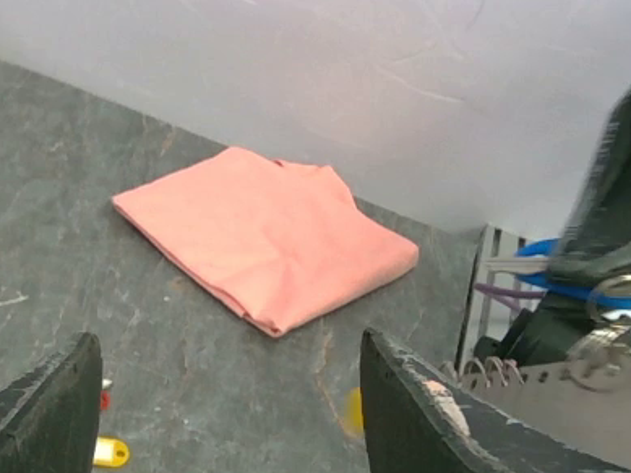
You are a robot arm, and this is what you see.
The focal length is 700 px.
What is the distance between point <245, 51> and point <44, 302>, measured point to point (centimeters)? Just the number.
39.9
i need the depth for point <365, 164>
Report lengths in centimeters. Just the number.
86.9
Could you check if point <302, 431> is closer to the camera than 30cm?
nope
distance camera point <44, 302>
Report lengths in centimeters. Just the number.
58.2
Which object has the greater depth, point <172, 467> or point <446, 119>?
point <446, 119>
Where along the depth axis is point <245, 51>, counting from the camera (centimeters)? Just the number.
82.9
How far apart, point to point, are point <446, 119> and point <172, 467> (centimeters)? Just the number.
50.0
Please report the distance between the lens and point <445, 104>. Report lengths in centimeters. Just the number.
80.5
